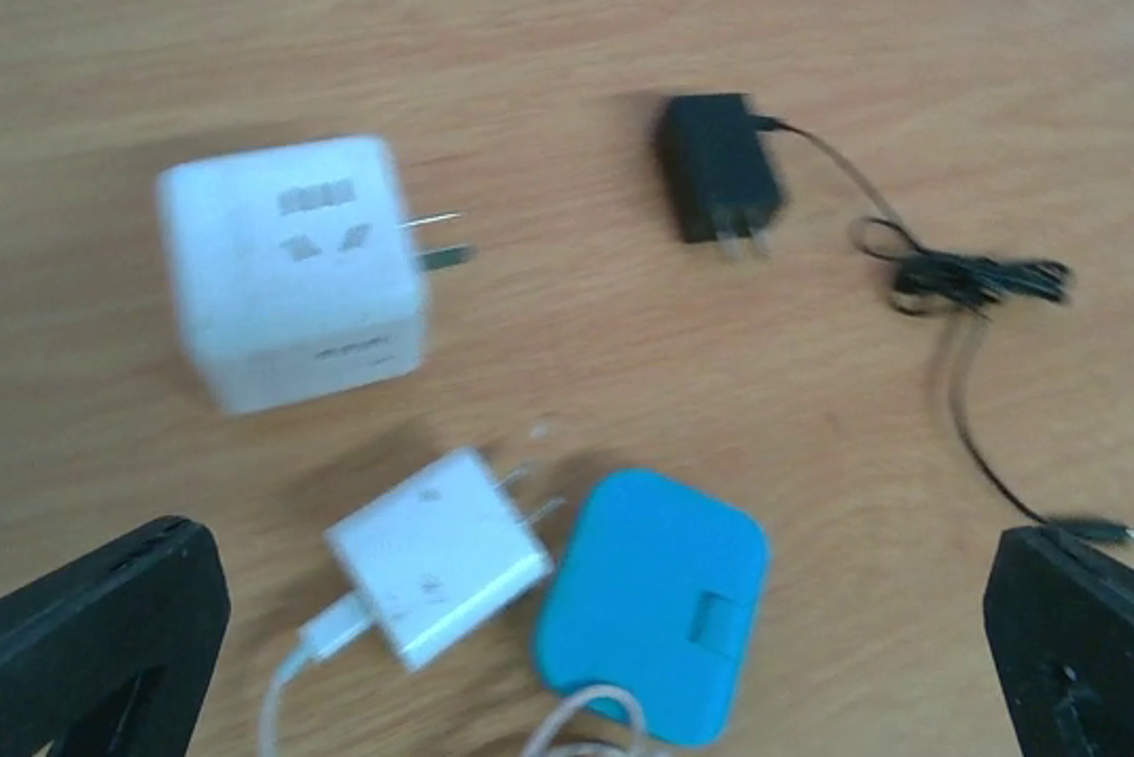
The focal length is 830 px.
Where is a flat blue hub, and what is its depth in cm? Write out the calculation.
Position in the image: (651, 601)
Endpoints: (623, 688), (703, 494)
Apparent size = √((703 - 623)² + (688 - 494)²) = 210 px
Actual size ≈ 5.7 cm
Depth = focal length × actual size / apparent size = 830 × 5.7 / 210 = 22.5 cm
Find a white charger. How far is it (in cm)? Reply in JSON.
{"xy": [435, 558], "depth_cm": 21.1}
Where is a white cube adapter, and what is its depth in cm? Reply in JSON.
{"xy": [291, 272], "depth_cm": 20.6}
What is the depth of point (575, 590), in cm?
22.4
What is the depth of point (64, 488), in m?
0.22
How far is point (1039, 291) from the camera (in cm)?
31.4
